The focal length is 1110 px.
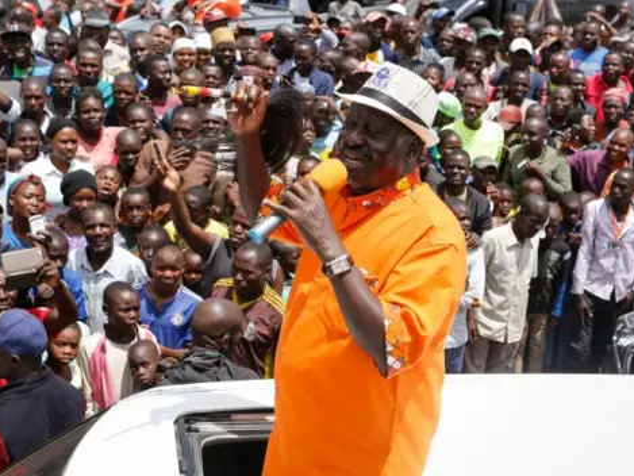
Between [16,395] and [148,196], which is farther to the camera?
[148,196]

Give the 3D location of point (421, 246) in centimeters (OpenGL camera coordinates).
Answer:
(26, -2, -281)

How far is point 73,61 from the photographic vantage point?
10.8m

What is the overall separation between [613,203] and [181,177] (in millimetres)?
2814

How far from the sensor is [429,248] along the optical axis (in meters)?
2.80

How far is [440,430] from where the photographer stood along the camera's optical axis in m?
3.17

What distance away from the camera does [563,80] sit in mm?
10405

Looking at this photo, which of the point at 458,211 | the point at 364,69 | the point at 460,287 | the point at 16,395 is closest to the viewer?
the point at 460,287

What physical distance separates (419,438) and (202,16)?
935cm

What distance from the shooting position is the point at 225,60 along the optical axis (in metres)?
10.1

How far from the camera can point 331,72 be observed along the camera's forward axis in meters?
10.2

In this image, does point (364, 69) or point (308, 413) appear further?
point (364, 69)

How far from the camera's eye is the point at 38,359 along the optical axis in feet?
14.5

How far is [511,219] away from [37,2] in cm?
834

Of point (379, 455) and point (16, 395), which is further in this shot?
point (16, 395)

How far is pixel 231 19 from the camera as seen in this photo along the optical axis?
12.5 m

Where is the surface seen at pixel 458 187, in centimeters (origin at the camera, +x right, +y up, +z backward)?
(92, 33, -720)

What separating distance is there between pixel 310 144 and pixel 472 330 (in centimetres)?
174

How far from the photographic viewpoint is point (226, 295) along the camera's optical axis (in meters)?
5.90

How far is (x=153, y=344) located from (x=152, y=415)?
2.17 metres

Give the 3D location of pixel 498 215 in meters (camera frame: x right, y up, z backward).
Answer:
(1.23, 0.15, -7.54)

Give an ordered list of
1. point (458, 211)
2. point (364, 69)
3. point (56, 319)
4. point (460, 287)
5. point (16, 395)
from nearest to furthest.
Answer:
point (460, 287), point (16, 395), point (56, 319), point (458, 211), point (364, 69)

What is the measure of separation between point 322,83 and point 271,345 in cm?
442
